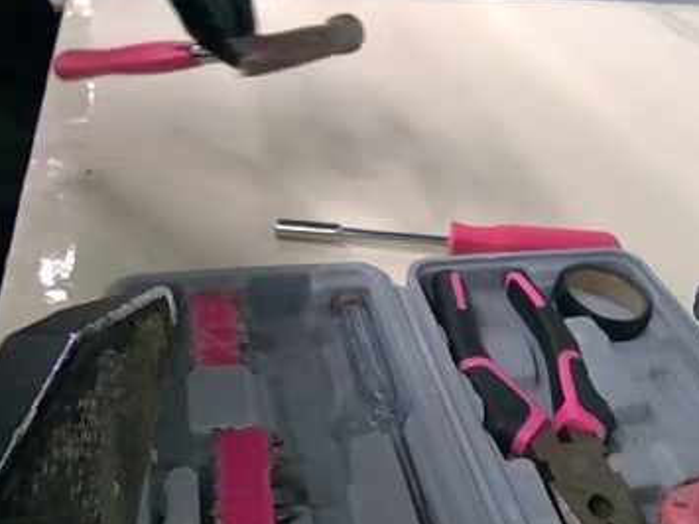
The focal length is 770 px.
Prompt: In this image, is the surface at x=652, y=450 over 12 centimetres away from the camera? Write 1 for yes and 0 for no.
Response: 1

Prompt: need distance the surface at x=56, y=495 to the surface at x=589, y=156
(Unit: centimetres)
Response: About 50.6 centimetres.

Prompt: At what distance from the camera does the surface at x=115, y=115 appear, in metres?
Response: About 0.495 metres.

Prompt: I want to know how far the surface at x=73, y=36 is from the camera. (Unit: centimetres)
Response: About 64.4 centimetres.

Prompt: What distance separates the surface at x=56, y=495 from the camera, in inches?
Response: About 2.6 inches.

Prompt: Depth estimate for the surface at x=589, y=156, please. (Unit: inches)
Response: About 20.8 inches.

